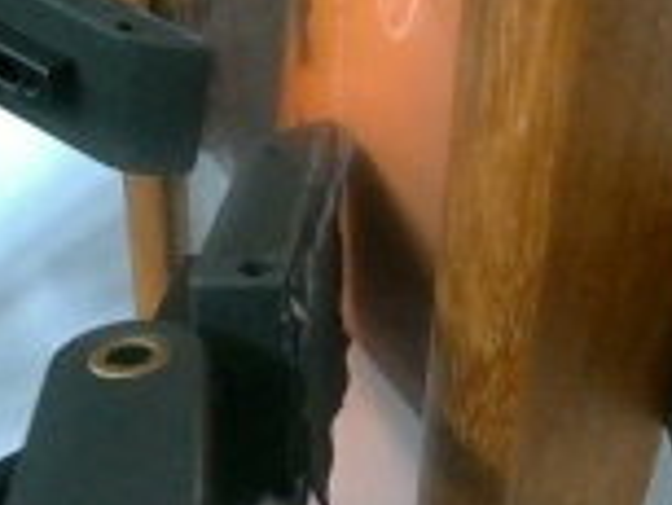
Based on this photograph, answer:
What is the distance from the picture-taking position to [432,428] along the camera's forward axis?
0.084m

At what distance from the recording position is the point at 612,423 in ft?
0.269

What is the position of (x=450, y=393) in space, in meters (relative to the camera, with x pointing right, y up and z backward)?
(0.010, -0.012, -0.080)

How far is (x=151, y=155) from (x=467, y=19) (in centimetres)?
8.8

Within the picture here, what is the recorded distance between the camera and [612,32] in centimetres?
6.1

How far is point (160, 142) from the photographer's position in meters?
0.143

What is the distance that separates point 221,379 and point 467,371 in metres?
0.019

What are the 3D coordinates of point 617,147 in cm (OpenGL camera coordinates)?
(2.0, 0.7, -6.6)

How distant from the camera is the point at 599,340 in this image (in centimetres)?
7.6

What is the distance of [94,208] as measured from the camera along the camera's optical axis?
1.132ft

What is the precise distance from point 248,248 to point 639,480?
4.2cm

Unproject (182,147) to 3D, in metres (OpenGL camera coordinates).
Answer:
(-0.023, 0.016, -0.144)

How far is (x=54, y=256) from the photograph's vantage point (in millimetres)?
338

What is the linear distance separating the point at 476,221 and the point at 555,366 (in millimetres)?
14

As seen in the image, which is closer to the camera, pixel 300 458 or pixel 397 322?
pixel 300 458

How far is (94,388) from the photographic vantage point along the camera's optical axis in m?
0.067

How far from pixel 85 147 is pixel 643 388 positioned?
0.097 m

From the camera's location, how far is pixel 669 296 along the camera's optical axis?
0.077 m

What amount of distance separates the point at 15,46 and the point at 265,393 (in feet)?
0.292

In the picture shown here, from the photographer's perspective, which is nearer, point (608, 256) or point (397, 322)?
point (608, 256)
